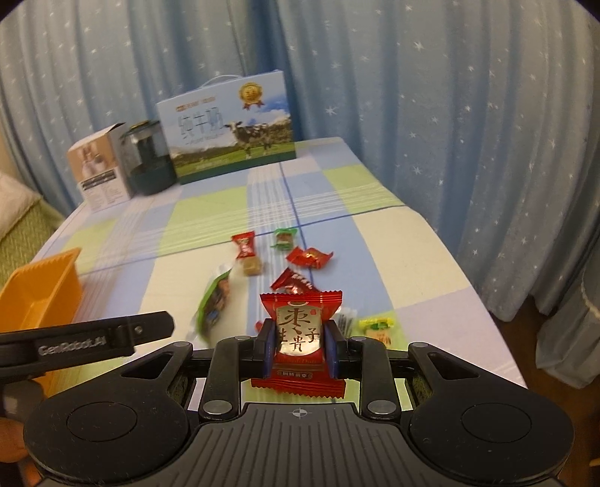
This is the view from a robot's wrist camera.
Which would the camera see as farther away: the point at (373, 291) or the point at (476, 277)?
I'd go with the point at (476, 277).
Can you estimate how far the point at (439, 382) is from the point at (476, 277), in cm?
It's about 120.4 centimetres.
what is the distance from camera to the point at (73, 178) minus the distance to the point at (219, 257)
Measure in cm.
Something like 62.0 centimetres.
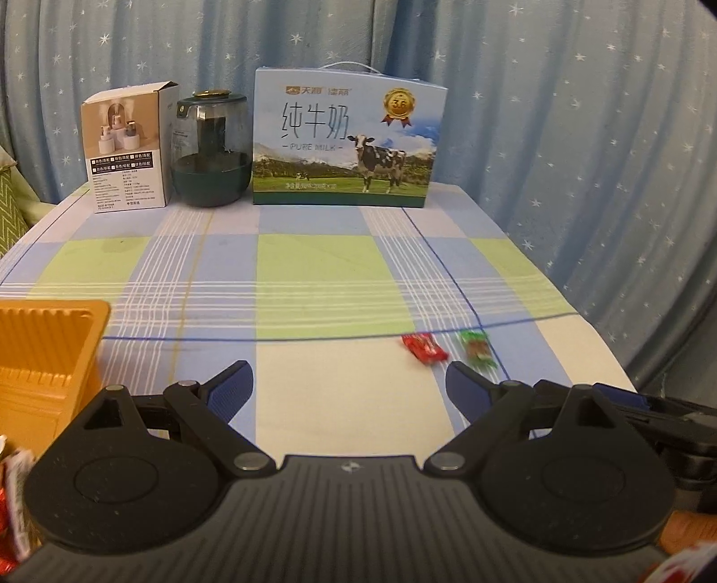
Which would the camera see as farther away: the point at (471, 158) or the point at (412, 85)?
I'd go with the point at (471, 158).
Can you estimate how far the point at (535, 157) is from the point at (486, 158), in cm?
It's about 12.1 centimetres.
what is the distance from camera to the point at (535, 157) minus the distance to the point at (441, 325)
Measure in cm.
Something like 31.1 centimetres.
